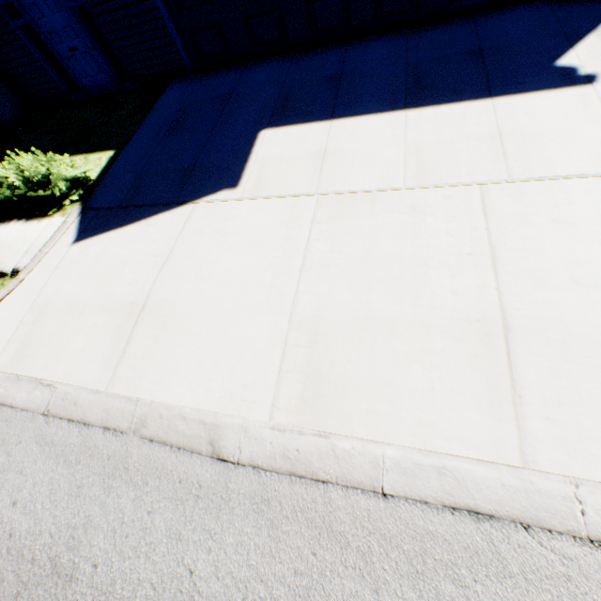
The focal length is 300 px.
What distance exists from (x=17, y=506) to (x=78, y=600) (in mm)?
1253

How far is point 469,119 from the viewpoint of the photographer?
452 cm

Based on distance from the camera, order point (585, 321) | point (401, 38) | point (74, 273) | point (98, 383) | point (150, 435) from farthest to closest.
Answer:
point (401, 38) → point (74, 273) → point (98, 383) → point (150, 435) → point (585, 321)

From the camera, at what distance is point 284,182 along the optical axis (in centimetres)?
480

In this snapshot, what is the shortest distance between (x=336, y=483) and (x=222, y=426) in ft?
4.03

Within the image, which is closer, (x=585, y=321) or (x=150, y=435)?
(x=585, y=321)

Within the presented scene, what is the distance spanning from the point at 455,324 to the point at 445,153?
8.96 ft

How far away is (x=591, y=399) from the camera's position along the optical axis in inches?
95.8

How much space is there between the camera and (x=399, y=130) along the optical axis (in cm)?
479

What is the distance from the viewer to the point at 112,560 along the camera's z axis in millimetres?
2680

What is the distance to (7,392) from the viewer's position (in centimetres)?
394

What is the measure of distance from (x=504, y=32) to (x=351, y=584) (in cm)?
841

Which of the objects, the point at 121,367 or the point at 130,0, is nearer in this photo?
the point at 121,367

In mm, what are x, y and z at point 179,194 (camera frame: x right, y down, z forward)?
(-2135, -1869, 5316)

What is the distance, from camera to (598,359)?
255 centimetres

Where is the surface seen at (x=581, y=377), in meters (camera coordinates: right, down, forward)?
(2.35, 0.65, 2.52)

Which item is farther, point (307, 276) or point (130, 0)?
point (130, 0)

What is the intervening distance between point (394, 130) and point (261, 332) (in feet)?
12.9

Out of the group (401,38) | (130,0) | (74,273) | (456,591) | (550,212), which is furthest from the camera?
(130,0)

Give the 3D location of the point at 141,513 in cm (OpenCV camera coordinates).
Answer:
(-149, 199, 282)

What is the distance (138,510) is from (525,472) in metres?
3.36

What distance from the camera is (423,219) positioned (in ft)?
12.3

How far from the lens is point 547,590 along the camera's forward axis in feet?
6.53
